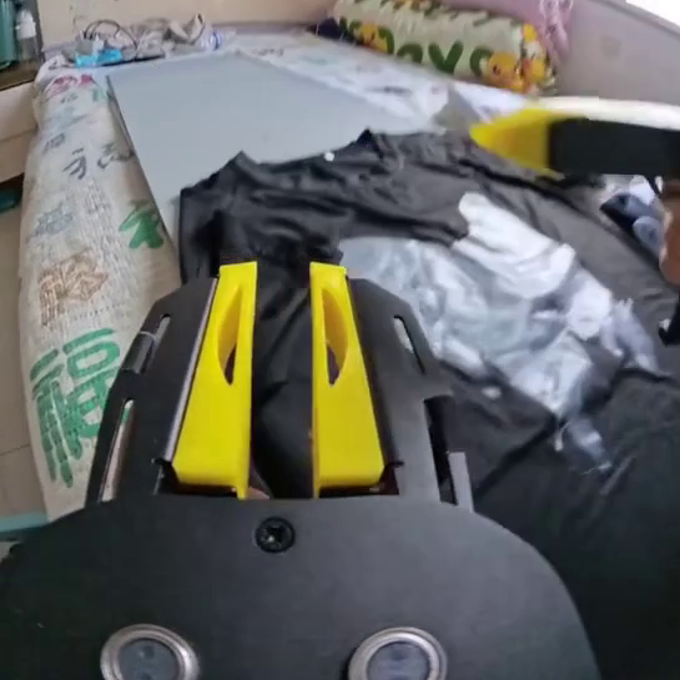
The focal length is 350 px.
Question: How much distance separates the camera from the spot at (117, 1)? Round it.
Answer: 0.98 m

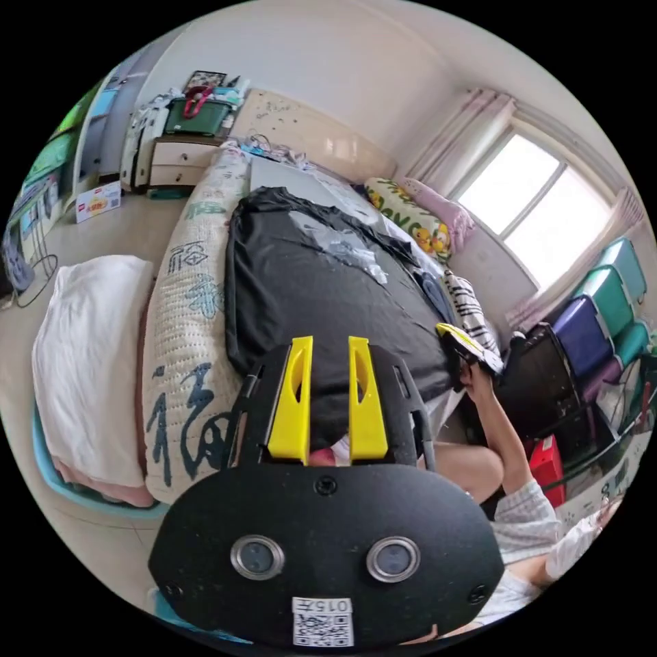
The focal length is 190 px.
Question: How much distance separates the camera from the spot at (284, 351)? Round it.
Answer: 0.10 m

